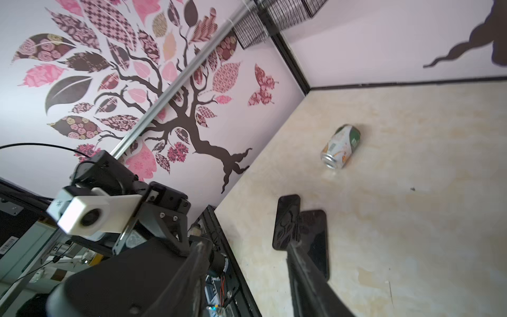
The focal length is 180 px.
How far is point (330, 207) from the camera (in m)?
0.46
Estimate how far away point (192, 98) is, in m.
0.72
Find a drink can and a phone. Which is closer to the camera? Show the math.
Drink can: at (340, 147), depth: about 47.6 cm
Phone: at (289, 203), depth: about 53.8 cm
Comparison: 47.6 < 53.8
Closer to the camera: drink can
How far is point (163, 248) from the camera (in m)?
0.20
